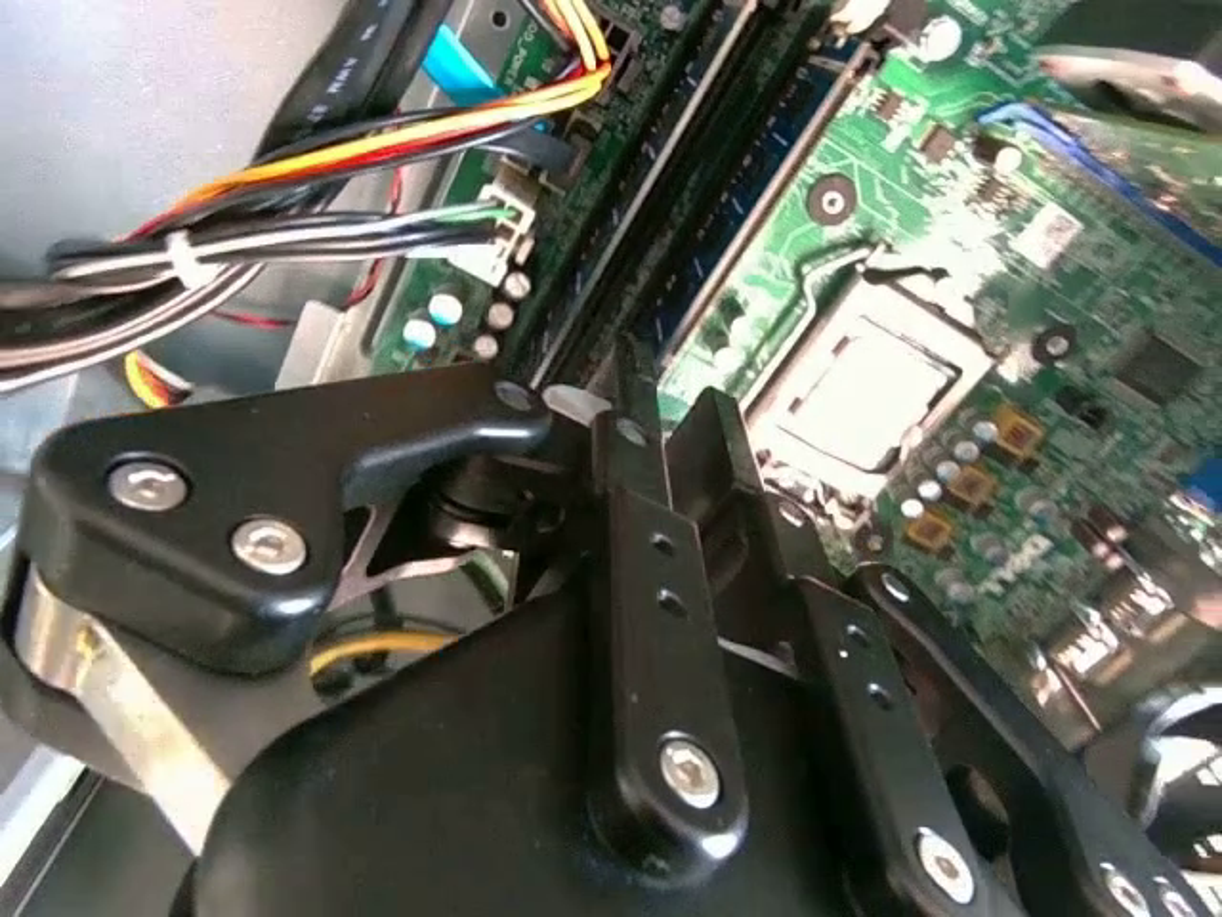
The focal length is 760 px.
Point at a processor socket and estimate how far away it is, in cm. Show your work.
Position in the image: (881, 371)
Opposite edges: (784, 477), (936, 308)
Apparent size = √((936 − 784)² + (477 − 308)²) = 227 px
Real size ≈ 5.9 cm
Distance = focal length × real size ÷ apparent size = 760 × 5.9 ÷ 227 = 19.8 cm
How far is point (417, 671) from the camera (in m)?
0.072
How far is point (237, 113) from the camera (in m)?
0.182
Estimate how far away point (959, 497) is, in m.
0.220
